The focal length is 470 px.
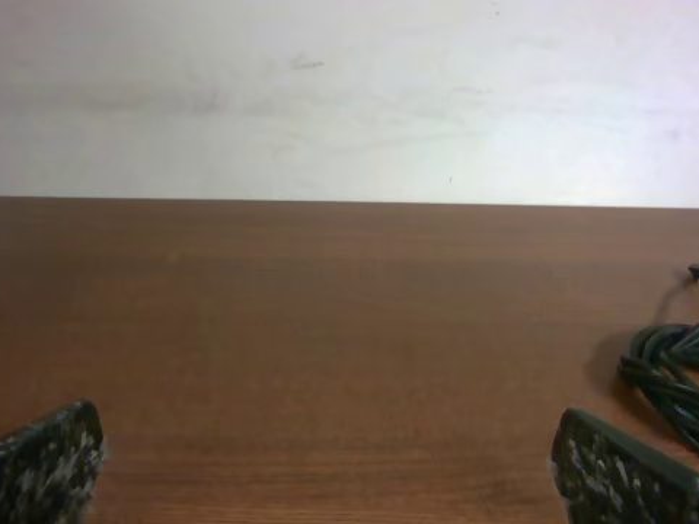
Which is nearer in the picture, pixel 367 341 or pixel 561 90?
pixel 367 341

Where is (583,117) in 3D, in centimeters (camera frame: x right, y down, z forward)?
(28.3, -17.5, 57.6)

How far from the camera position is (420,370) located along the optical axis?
359mm

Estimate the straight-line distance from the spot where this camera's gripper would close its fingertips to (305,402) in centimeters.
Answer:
24.3

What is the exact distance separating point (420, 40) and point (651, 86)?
0.281m

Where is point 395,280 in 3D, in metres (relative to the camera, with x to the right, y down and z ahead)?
(0.045, 0.018, 0.466)

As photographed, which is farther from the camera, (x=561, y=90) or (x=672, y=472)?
(x=561, y=90)

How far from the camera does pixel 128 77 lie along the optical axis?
21.42 inches

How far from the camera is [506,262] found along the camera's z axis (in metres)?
0.503

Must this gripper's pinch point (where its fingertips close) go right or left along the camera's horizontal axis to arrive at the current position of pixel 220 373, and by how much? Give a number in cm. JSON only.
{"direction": "left", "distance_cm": 9.3}

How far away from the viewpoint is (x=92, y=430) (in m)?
0.090

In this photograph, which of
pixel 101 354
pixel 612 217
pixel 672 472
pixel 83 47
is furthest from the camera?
pixel 612 217

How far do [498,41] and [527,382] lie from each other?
15.13 inches

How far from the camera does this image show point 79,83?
0.545 metres

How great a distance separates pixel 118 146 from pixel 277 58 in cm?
22.9

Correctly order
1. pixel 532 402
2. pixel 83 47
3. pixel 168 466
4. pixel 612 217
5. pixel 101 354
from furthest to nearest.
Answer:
pixel 612 217
pixel 83 47
pixel 101 354
pixel 532 402
pixel 168 466

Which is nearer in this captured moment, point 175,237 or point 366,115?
point 175,237

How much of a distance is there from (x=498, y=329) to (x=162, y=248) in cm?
35.3

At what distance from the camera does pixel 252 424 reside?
310 mm

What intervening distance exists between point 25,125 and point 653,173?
0.793 m

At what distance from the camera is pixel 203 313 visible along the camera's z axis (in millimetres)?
412

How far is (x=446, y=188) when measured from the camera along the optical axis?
0.620 metres

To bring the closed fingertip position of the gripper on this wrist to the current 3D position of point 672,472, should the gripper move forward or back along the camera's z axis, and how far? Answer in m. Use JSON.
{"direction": "back", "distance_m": 0.025}

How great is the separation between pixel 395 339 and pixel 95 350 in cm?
23.9

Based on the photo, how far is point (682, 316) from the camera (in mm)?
427

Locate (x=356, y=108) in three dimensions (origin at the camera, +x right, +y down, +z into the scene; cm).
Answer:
(0.8, -18.4, 56.8)

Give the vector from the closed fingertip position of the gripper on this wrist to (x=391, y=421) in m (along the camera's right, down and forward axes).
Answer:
(0.031, 0.073, 0.221)
